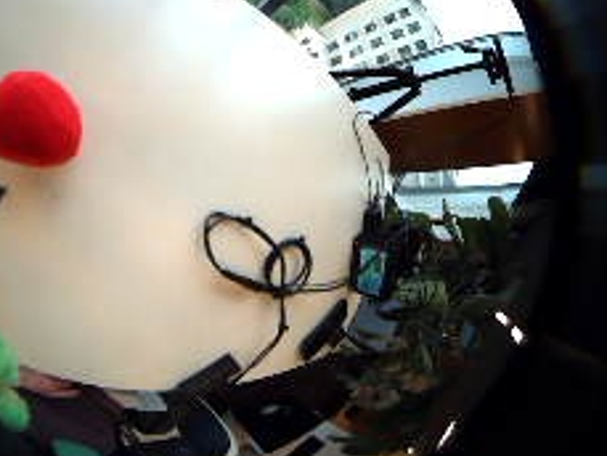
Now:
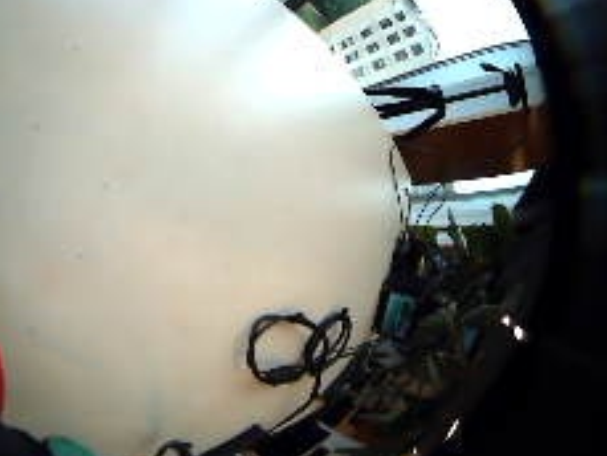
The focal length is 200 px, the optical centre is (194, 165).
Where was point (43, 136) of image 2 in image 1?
[72, 73]
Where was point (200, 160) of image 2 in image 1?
[167, 91]
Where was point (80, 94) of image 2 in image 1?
[95, 51]
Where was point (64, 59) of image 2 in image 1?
[85, 32]
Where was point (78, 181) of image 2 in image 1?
[91, 98]
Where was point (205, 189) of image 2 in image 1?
[170, 109]
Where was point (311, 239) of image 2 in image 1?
[260, 163]
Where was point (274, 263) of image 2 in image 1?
[224, 172]
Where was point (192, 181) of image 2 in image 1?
[161, 103]
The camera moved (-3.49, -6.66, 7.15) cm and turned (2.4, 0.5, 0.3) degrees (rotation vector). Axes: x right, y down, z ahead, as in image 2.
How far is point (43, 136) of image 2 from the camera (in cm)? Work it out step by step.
Match in image 1: (72, 73)
Lens distortion: too large to triangulate
Estimated depth ≈ 9.9 cm
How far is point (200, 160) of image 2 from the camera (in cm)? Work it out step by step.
Match in image 1: (167, 91)
Lens distortion: small
Without the rotation = (167, 91) rotated by (-2.4, -0.5, -0.3) degrees = (165, 100)
Shift in y = 100 - 160 = -60 px
Pixels from centre = 100 - 165 = -65 px
Depth = (focal length × move down - pixels from centre × move ahead) / shift = (200 × (-6.66) - (-65) × 7.15) / (-60) = (-1332 - (-464.75)) / (-60) = -867.25 / (-60) = 14.5 cm
